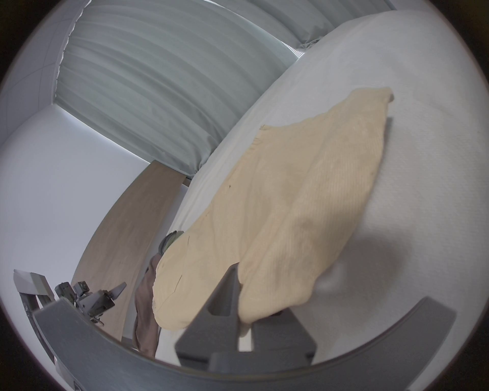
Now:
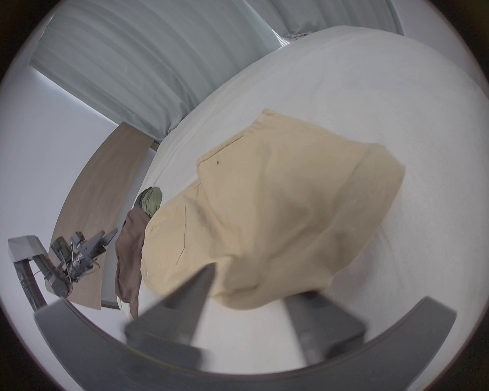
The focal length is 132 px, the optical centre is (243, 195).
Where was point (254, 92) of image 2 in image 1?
[288, 100]
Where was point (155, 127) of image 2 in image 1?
[186, 163]
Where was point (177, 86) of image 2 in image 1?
[201, 121]
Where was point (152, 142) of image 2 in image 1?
[184, 178]
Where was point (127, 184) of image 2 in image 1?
[158, 221]
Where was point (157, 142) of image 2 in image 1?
[189, 178]
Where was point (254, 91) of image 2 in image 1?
[287, 99]
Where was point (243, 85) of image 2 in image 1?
[270, 101]
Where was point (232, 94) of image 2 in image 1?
[260, 113]
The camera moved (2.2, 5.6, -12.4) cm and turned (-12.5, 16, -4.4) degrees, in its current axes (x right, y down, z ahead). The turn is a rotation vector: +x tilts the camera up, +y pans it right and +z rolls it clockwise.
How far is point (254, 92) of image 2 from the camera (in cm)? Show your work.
In image 1: (288, 100)
Lens distortion: too large to triangulate
Estimated depth ≈ 35.6 cm
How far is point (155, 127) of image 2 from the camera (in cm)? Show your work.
In image 1: (186, 163)
Lens distortion: too large to triangulate
Estimated depth ≈ 106.5 cm
